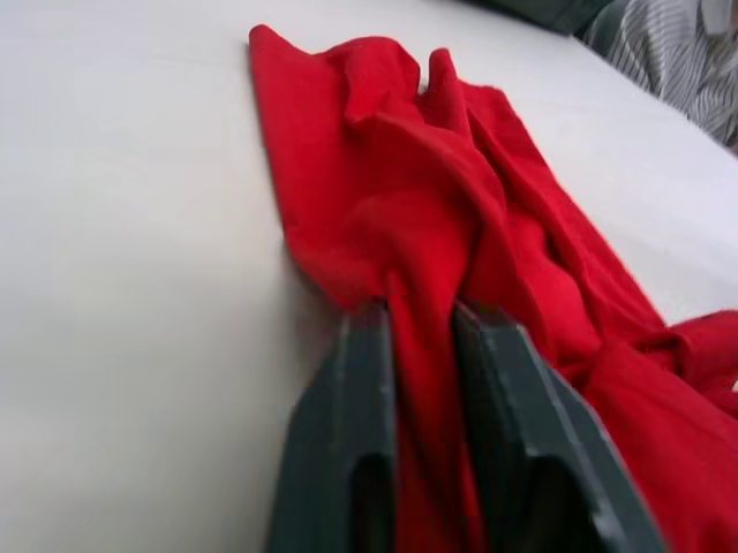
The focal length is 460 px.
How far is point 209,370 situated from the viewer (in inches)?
4.01

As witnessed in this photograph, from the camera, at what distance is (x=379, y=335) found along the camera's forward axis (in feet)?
0.22

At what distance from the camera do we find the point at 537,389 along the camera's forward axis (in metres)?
0.06

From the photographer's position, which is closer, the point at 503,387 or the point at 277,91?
the point at 503,387

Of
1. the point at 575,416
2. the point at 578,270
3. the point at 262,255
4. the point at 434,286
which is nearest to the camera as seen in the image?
the point at 575,416

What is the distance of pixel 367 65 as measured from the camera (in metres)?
0.22

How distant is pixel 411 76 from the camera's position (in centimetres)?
23.9

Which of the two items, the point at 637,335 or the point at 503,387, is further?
the point at 637,335

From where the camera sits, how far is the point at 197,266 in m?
0.12

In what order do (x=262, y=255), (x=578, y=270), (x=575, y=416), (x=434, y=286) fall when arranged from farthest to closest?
(x=578, y=270), (x=262, y=255), (x=434, y=286), (x=575, y=416)

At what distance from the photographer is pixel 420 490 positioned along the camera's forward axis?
7.6 centimetres

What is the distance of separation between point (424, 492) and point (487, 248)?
57 millimetres

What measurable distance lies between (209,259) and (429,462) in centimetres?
7.9

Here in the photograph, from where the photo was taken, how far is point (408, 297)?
3.47 inches

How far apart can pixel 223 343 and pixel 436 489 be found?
0.06 m

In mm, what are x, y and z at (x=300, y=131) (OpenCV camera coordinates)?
(-29, -59, 188)

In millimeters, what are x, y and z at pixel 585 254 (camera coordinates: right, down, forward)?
(94, -9, 197)

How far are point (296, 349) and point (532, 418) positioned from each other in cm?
6.6

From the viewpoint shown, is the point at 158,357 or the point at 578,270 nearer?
the point at 158,357

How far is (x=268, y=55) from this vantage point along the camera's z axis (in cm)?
21.2

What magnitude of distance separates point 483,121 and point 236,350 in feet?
0.65

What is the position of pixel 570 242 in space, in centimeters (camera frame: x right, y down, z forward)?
(8.6, -1.4, 19.4)

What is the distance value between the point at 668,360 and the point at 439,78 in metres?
0.17
